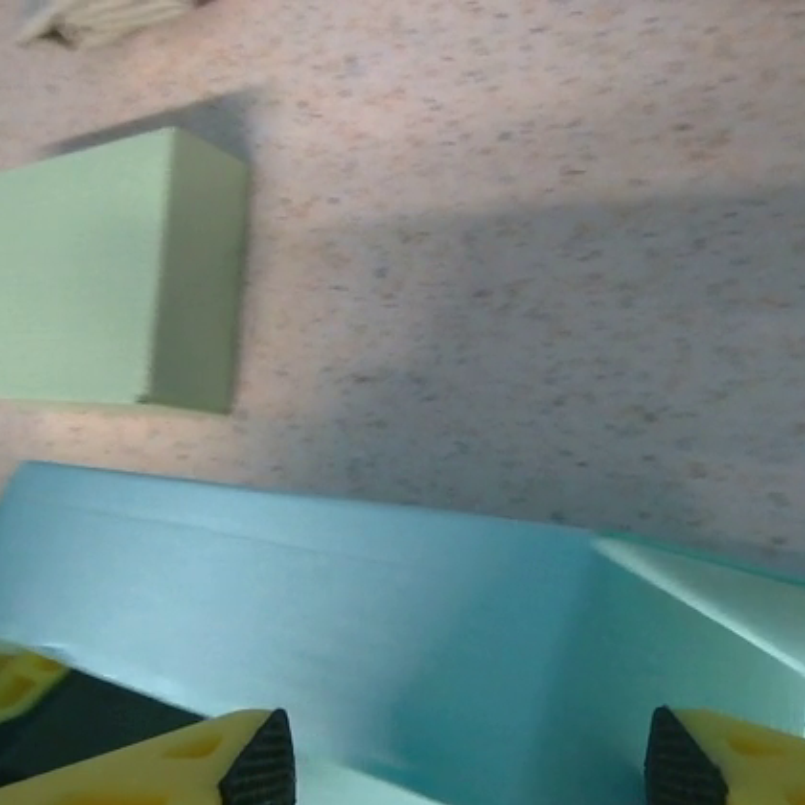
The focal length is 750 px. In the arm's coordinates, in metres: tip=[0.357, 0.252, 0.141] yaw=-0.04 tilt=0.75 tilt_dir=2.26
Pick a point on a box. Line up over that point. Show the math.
Box: pixel (418, 635)
Spot straight below the gripper: (474, 744)
Offset right in the picture ≈ -0.013 m
Offset up in the picture ≈ 0.013 m
Picture right, in the arm's axes = (cos(yaw), sin(yaw)) = (cos(-0.04), sin(-0.04)) = (0.999, -0.040)
Picture up, in the arm's axes = (-sin(yaw), cos(yaw)) = (0.040, 0.999)
Move = offset right × picture right + offset up × picture up = -0.013 × (0.999, -0.040) + 0.013 × (0.040, 0.999) = (-0.012, 0.014) m
New position = tip + move = (0.357, 0.252) + (-0.012, 0.014) = (0.345, 0.266) m
Length of the move = √((-0.012)² + 0.014²) = 0.018 m
Lined up before moving (within 0.02 m)? 0.018 < 0.02, so yes
